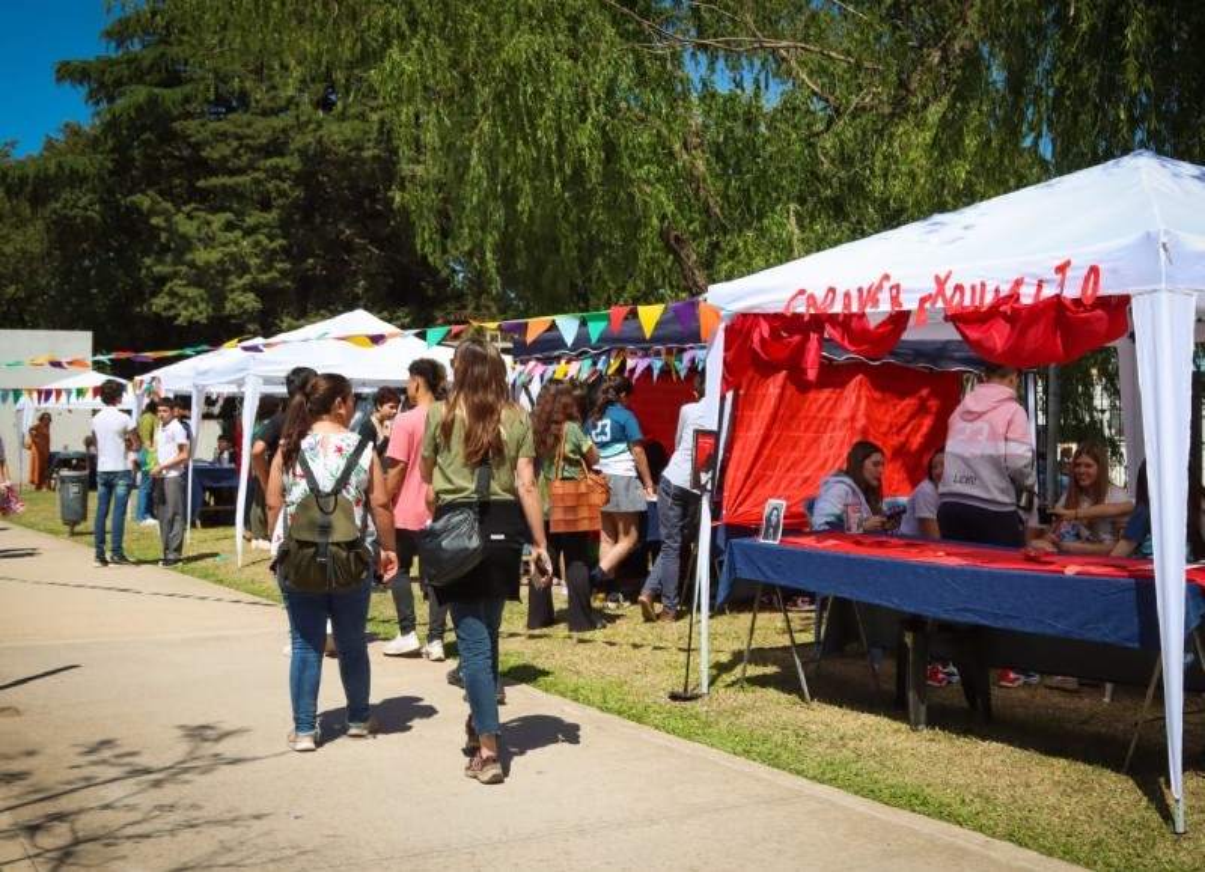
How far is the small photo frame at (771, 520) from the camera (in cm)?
817.2
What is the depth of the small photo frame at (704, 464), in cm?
801.6
